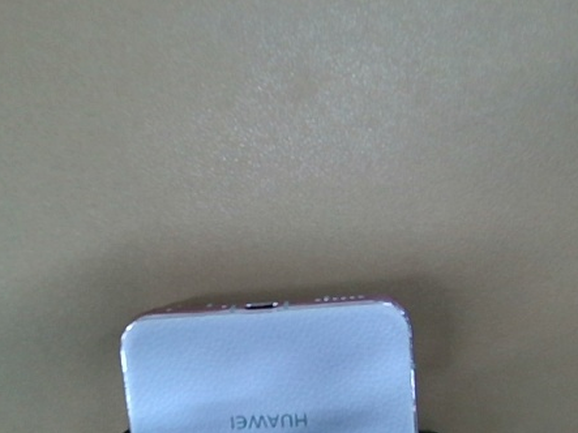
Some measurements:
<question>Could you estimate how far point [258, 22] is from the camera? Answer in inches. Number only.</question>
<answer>5.4</answer>
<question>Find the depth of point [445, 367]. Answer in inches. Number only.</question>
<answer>5.4</answer>
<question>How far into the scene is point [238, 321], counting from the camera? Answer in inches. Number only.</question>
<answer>4.7</answer>
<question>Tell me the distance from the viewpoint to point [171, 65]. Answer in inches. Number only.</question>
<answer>5.4</answer>
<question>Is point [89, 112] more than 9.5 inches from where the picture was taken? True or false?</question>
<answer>False.</answer>
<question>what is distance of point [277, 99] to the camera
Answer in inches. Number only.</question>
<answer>5.4</answer>
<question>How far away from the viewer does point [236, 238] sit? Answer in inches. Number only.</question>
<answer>5.4</answer>
